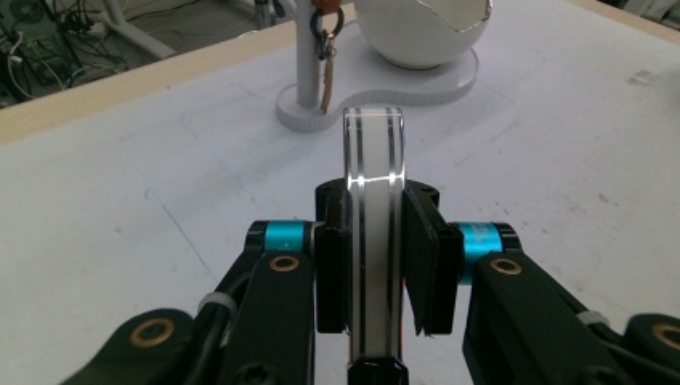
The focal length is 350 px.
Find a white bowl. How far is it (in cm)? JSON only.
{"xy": [419, 31], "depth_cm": 31.0}
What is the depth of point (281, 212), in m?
0.26
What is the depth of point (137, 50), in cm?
147.7
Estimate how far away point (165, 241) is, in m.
0.23
